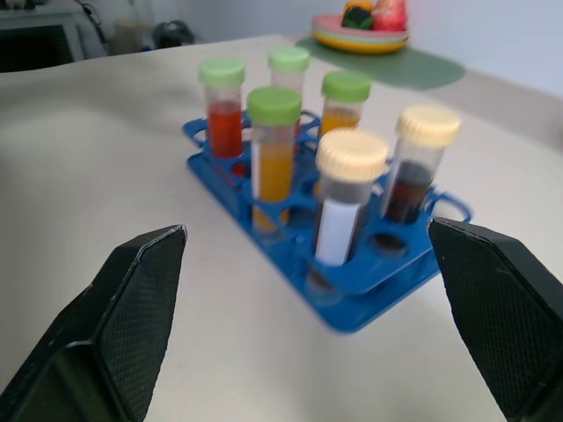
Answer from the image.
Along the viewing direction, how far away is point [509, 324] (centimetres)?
6.7

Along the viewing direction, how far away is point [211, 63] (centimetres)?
26.5

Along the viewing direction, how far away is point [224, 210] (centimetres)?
30.8

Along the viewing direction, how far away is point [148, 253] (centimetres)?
7.5

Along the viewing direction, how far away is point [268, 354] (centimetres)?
20.8

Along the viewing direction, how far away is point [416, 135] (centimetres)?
20.0

